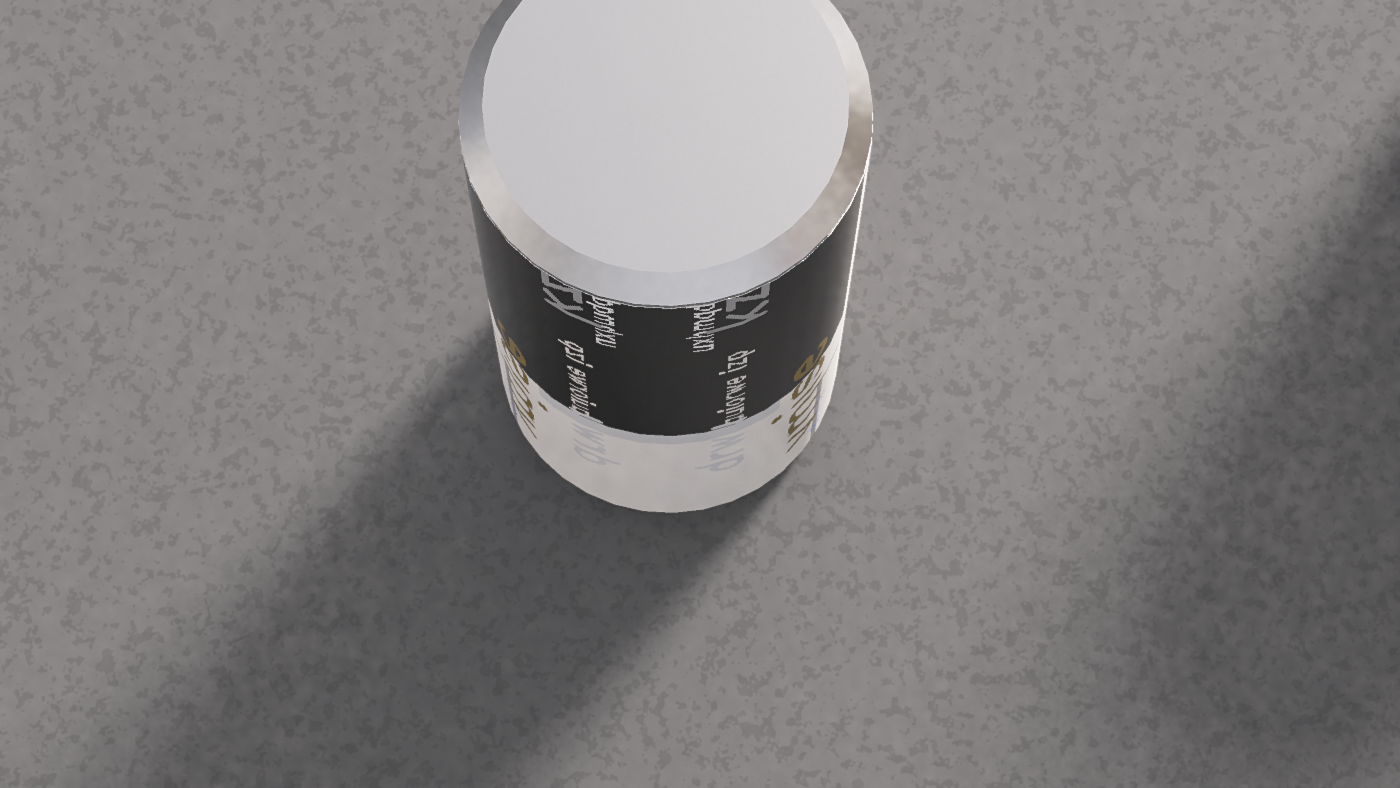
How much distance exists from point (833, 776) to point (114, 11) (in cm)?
21.7

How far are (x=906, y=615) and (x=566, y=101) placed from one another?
146 millimetres

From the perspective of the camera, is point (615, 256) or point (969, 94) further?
point (969, 94)

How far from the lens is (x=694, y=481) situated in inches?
20.91

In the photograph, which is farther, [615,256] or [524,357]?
[524,357]

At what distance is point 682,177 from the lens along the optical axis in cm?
44.5

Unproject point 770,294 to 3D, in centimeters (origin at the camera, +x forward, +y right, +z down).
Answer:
(45.0, 1.1, -1.6)

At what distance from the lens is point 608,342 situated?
0.462 meters

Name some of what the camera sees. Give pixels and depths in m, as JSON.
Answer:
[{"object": "can", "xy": [667, 233], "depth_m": 0.442}]

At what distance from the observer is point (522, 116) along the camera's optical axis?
448 mm

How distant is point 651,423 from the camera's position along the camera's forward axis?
0.498m

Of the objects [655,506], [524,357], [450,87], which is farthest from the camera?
[450,87]

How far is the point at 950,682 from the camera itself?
0.544 meters

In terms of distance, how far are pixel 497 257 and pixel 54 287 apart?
143 mm

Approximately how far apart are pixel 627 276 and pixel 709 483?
10.1 cm

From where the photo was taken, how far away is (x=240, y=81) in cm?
58.4

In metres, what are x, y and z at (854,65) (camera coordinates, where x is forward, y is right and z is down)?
(0.453, 0.025, -0.052)

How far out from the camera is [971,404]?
562mm
